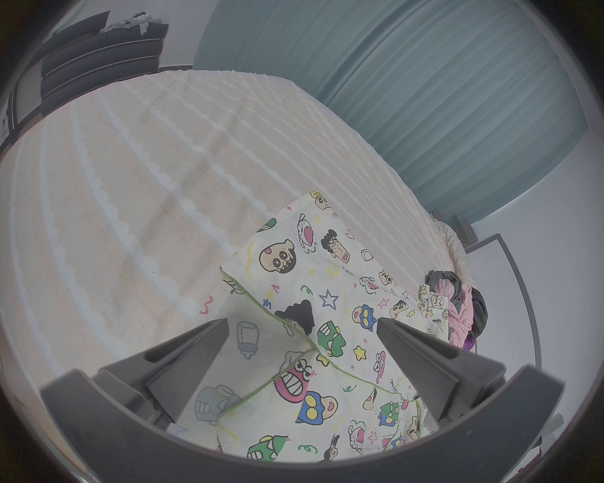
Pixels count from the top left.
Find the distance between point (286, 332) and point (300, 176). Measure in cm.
Approximately 27.2 cm.
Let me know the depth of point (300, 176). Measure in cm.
Approximately 31.1 cm.
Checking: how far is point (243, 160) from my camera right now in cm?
Approximately 24.9 cm.
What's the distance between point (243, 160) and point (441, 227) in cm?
Approximately 140.2 cm.
